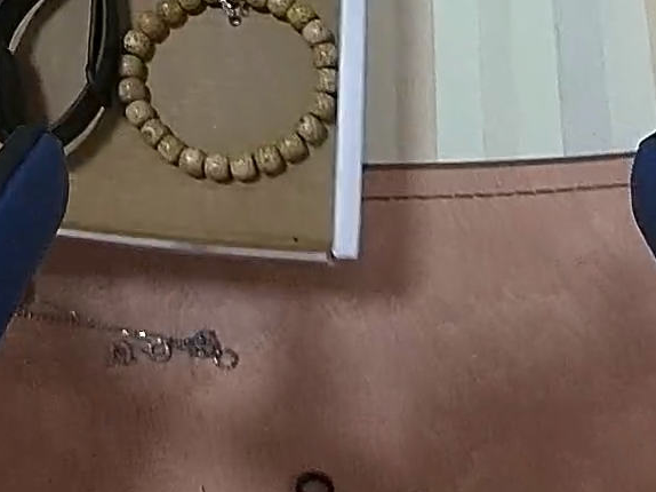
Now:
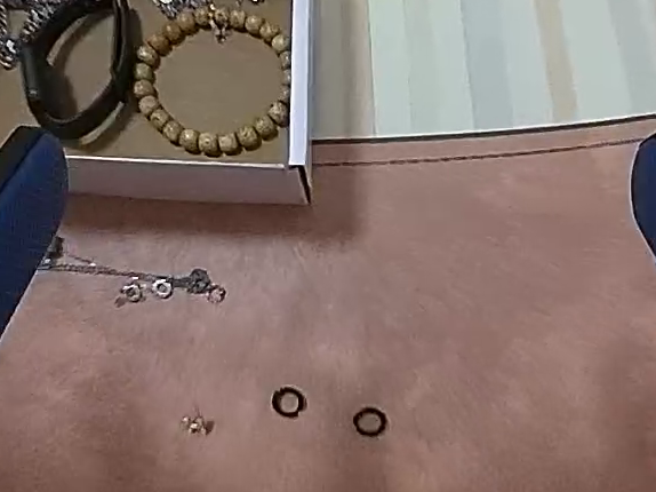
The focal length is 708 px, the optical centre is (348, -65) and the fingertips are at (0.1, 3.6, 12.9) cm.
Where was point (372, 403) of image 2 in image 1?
[417, 490]
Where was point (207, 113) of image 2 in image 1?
[216, 125]
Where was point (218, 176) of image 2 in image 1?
[230, 212]
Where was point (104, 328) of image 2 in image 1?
[90, 393]
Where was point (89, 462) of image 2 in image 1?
out of view
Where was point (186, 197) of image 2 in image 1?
[189, 238]
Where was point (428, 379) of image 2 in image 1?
[485, 462]
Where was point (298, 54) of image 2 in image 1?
[350, 50]
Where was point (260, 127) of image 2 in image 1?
[285, 148]
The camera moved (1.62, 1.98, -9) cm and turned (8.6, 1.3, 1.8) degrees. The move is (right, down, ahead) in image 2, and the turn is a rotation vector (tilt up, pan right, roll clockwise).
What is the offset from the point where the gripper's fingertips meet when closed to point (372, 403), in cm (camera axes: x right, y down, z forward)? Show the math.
Match in image 1: (417, 490)
Lens distortion: too large to triangulate
Depth by eye ≈ 24.4 cm
Right of the camera ≈ 1.0 cm
Down from the camera ≈ 19.2 cm
From the fingertips = (right, down, depth) - fingertips = (1.0, 19.2, 24.4) - (0.1, 3.6, 12.9) = (0.9, 15.6, 11.5) cm
Between the fingers? no
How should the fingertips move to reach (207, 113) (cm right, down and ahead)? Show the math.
Match in image 1: (216, 125)
Lens distortion: small
With the camera's turn undone = (216, 125) rotated by (-8.6, -1.3, -1.8) degrees = (200, 250)
Parallax in y = 250 - 113 = 137 px
Pixels from centre = 250 - (-65) = 315 px
Depth = (focal length · move down - pixels from centre · move ahead) / parallax = (708 · 1.98 - 315 · (-9)) / 137 = (1401.84 - (-2835)) / 137 = 4236.84 / 137 = 30.9 cm
Right of the camera ≈ -6.4 cm
Down from the camera ≈ 8.1 cm
From the fingertips = (right, down, depth) - fingertips = (-6.4, 8.1, 30.9) - (0.1, 3.6, 12.9) = (-6.5, 4.5, 18.0) cm
Between the fingers? no
